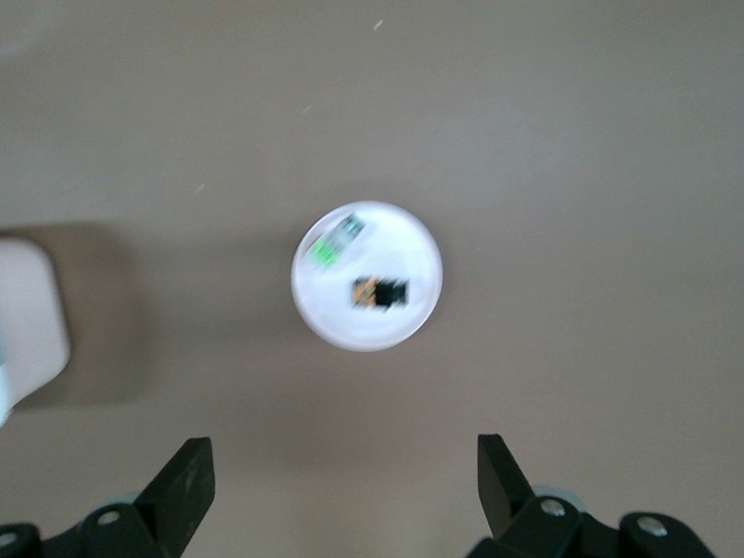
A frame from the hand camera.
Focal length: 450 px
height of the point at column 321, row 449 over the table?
approx. 0.0 cm
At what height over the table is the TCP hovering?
approx. 41.9 cm
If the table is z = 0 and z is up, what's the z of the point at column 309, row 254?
approx. 2.0 cm
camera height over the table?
approx. 56.9 cm
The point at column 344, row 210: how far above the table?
approx. 1.5 cm
